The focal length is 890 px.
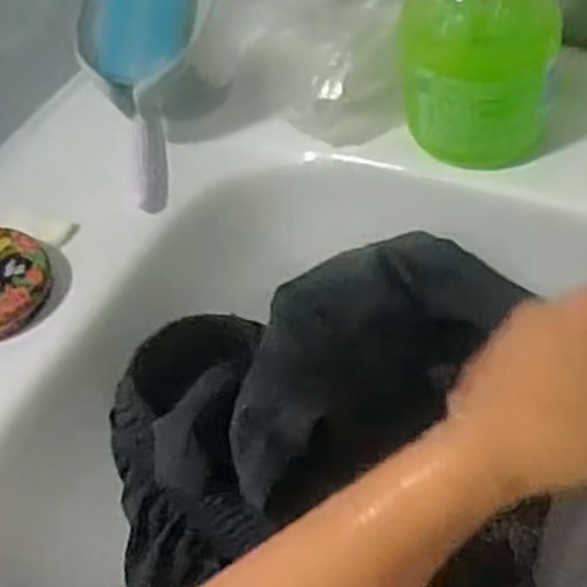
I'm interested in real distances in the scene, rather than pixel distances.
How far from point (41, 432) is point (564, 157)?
31.9cm

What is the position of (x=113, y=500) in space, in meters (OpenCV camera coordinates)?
(-0.088, 0.102, 0.438)

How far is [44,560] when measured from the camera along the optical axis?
1.318 ft

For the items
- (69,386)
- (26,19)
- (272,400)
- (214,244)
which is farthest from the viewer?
(26,19)

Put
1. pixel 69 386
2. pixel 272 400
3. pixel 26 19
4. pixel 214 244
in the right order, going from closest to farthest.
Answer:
pixel 272 400
pixel 69 386
pixel 214 244
pixel 26 19

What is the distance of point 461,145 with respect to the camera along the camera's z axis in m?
0.48

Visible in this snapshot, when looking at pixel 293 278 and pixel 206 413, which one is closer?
pixel 206 413

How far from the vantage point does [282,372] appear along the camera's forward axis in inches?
15.74

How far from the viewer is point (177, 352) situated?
44.3 centimetres

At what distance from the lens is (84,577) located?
0.41 m

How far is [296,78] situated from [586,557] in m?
0.31

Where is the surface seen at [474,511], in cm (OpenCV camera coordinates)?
(6.3, 7.6, 29.8)

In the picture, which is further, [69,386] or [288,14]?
[288,14]

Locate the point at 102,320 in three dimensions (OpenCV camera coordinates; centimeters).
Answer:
(-9.5, 1.5, 45.9)

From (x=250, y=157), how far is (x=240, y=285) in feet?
0.25

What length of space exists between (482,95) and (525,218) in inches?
3.03

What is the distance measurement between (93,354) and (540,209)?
25.5 cm

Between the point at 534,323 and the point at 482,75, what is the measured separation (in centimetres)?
17.1

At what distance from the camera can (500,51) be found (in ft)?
1.50

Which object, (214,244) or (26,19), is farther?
(26,19)

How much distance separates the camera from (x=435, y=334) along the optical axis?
0.49 metres

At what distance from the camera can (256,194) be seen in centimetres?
51.0

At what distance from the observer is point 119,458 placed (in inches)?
17.67
